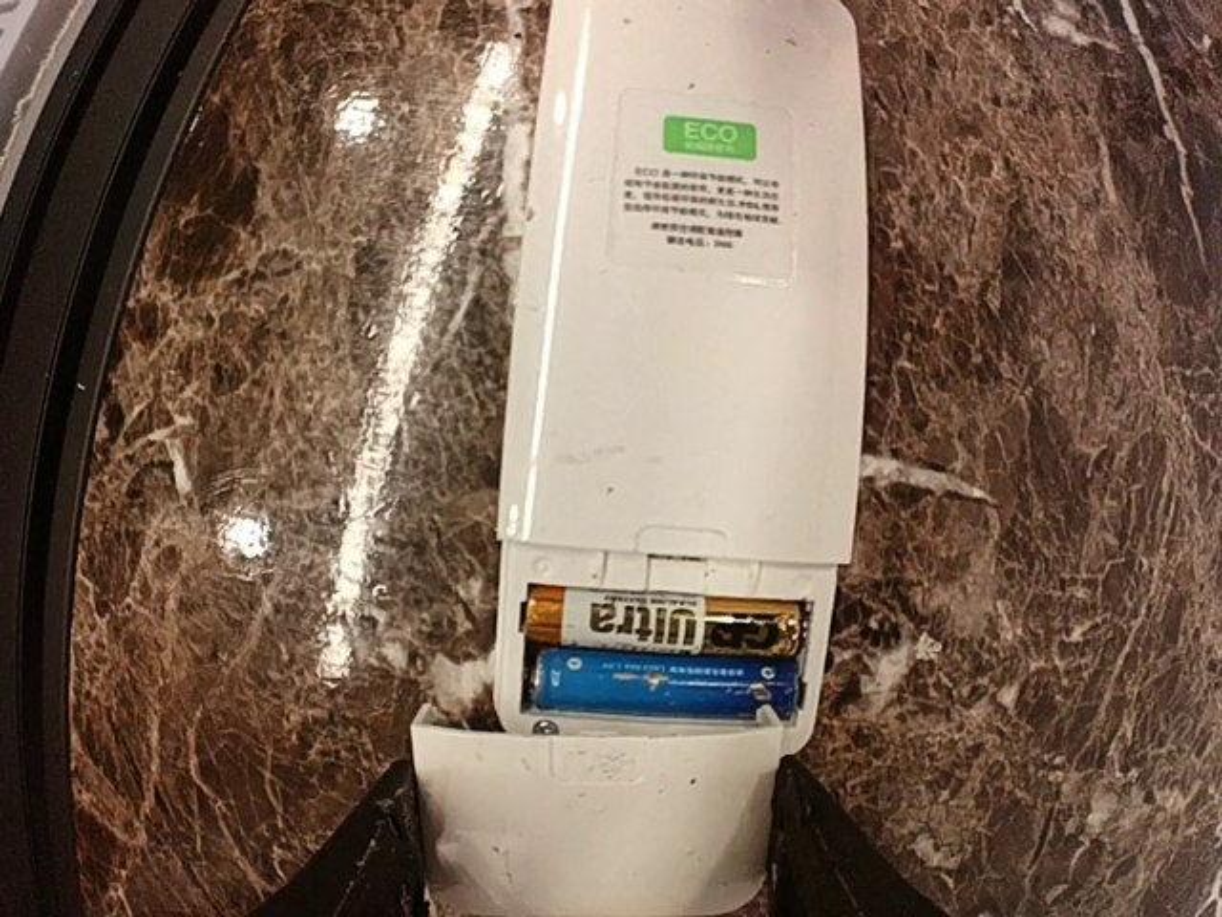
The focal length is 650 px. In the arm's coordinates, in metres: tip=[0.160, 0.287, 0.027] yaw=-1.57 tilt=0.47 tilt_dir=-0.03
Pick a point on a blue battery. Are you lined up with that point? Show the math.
Blue battery: at (575, 679)
Where the gripper would land: (595, 792)
Gap right in the image ≈ -0.003 m
Gap up in the image ≈ 0.019 m
Image right, in the arm's axes = (cos(yaw), sin(yaw)) = (cos(-1.57), sin(-1.57)) = (0.001, -1.000)
Image up, in the arm's axes = (-sin(yaw), cos(yaw)) = (1.000, 0.001)
Move = gap right * image right + gap up * image up = -0.003 * (0.001, -1.000) + 0.019 * (1.000, 0.001) = (0.019, 0.003) m
Target = tip + move = (0.160, 0.287) + (0.019, 0.003) = (0.179, 0.290) m
Length of the move = sqrt(0.019^2 + 0.003^2) = 0.019 m
Lined up (within 0.02 m)? 0.019 < 0.02, so yes
